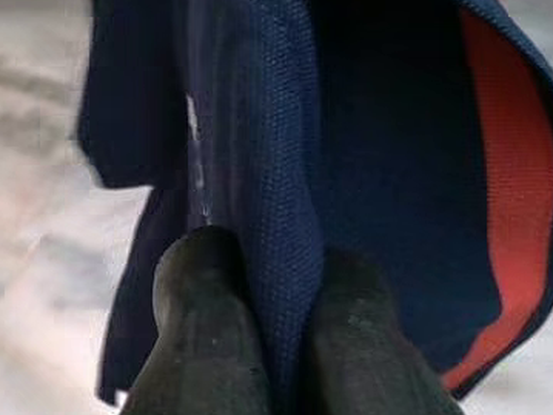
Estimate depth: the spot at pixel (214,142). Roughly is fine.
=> Around 8 cm.
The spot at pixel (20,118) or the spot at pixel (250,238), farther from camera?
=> The spot at pixel (20,118).
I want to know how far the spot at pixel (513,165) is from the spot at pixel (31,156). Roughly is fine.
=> Around 112 cm.
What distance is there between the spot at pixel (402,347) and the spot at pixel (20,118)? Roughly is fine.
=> Around 123 cm.
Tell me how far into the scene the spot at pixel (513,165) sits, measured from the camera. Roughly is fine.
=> Around 11 cm.
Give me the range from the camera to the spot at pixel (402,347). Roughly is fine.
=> Around 7 cm.
